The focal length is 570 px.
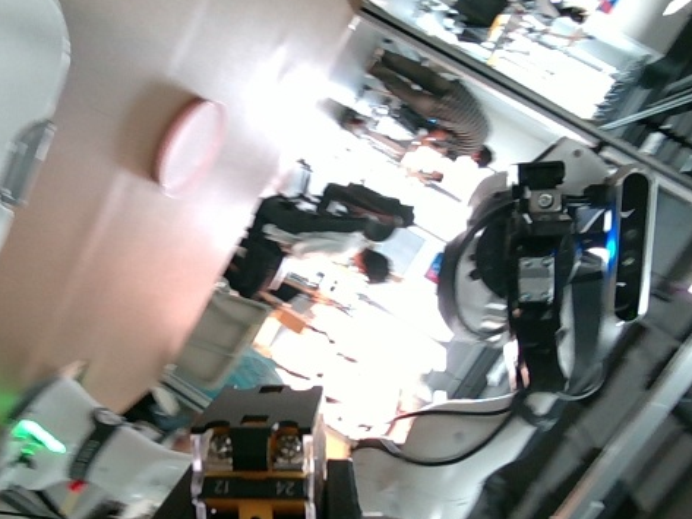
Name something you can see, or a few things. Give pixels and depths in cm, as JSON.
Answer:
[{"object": "switch", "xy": [253, 491], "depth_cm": 12.3}]

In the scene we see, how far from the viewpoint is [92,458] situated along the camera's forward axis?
899mm

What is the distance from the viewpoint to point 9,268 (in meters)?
0.676

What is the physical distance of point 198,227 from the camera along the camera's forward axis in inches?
47.64

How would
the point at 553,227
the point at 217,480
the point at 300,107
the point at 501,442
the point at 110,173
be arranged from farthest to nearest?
the point at 300,107 → the point at 110,173 → the point at 501,442 → the point at 553,227 → the point at 217,480

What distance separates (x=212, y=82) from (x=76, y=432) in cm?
61.9

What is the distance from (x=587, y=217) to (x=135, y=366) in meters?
1.186

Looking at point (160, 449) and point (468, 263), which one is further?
point (160, 449)

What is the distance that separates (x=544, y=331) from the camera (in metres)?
0.385

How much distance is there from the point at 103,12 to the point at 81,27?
0.113 feet

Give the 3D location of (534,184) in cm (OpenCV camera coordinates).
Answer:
(12.3, -4.9, 38.2)

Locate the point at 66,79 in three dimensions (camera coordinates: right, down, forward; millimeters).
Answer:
(-304, -196, 600)

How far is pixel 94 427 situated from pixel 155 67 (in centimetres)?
59.1

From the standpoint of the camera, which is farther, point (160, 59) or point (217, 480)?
point (160, 59)

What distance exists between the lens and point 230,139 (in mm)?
1109

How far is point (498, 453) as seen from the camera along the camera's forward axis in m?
0.420

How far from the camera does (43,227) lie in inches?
27.41

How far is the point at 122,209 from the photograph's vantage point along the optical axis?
86.3 cm
